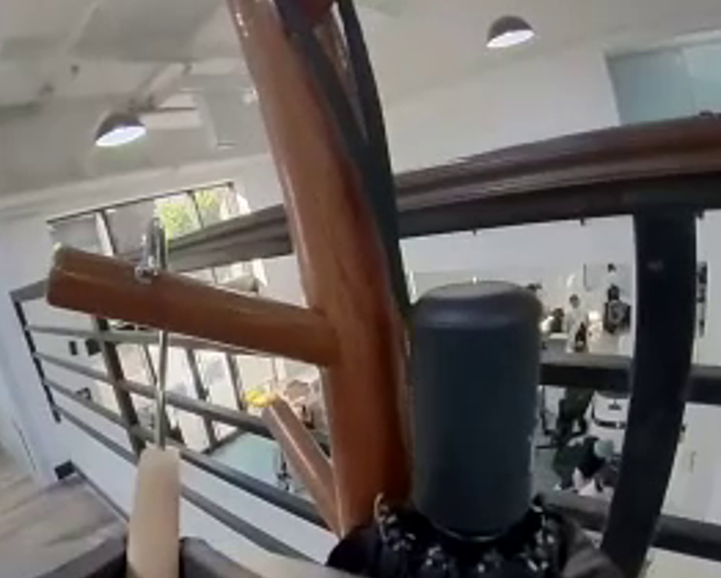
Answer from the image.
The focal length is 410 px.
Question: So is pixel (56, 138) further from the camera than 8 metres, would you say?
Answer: no

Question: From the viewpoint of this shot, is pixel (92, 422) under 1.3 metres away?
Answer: no

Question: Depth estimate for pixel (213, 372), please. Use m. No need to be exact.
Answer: 6.1

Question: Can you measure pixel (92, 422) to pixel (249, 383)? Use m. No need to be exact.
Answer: 4.8

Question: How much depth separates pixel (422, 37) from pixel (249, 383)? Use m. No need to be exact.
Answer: 1.1

